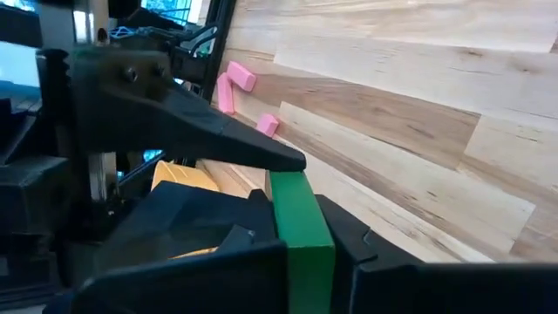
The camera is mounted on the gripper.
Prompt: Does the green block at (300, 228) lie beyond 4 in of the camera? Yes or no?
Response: No

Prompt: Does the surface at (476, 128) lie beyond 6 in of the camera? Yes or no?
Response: Yes

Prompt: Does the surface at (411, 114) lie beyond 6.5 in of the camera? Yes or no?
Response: Yes

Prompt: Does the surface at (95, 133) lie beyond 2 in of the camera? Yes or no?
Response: Yes

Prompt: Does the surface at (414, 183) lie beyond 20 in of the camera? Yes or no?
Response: No

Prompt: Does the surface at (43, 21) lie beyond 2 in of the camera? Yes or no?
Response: Yes

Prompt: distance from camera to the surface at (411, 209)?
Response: 9.1 in

